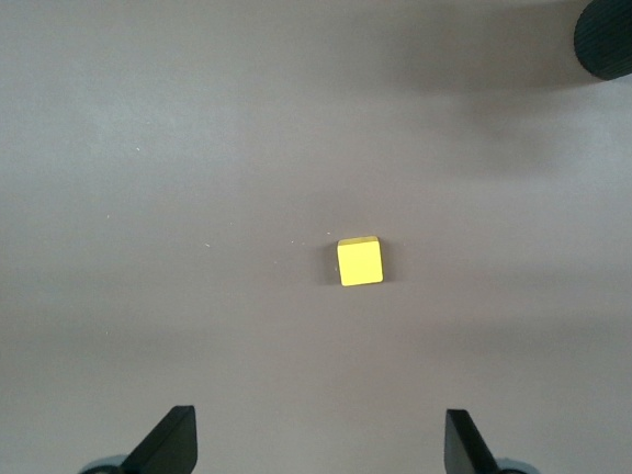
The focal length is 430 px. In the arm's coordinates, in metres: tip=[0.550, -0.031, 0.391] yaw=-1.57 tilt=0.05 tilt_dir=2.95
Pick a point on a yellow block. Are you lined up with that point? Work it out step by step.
Yellow block: pixel (358, 252)
Where the gripper would land: (343, 270)
Offset right in the picture ≈ 0.017 m
Offset up in the picture ≈ 0.019 m
Picture right, in the arm's axes = (cos(yaw), sin(yaw)) = (cos(-1.57), sin(-1.57)) = (0.001, -1.000)
Picture up, in the arm's axes = (-sin(yaw), cos(yaw)) = (1.000, 0.001)
Move = offset right × picture right + offset up × picture up = 0.017 × (0.001, -1.000) + 0.019 × (1.000, 0.001) = (0.019, -0.017) m
Goal = tip + move = (0.550, -0.031) + (0.019, -0.017) = (0.569, -0.048) m
Length of the move = √(0.019² + (-0.017)²) = 0.025 m
Lined up (within 0.02 m)? 0.025 ≥ 0.02, so no
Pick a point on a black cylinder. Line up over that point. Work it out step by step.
Black cylinder: pixel (624, 37)
Where the gripper would land: (343, 270)
Offset right in the picture ≈ 0.265 m
Offset up in the picture ≈ 0.226 m
Picture right, in the arm's axes = (cos(yaw), sin(yaw)) = (cos(-1.57), sin(-1.57)) = (0.001, -1.000)
Picture up, in the arm's axes = (-sin(yaw), cos(yaw)) = (1.000, 0.001)
Move = offset right × picture right + offset up × picture up = 0.265 × (0.001, -1.000) + 0.226 × (1.000, 0.001) = (0.226, -0.265) m
Goal = tip + move = (0.550, -0.031) + (0.226, -0.265) = (0.776, -0.296) m
Length of the move = √(0.226² + (-0.265)²) = 0.348 m
Lined up before moving (within 0.02 m)? 0.348 ≥ 0.02, so no
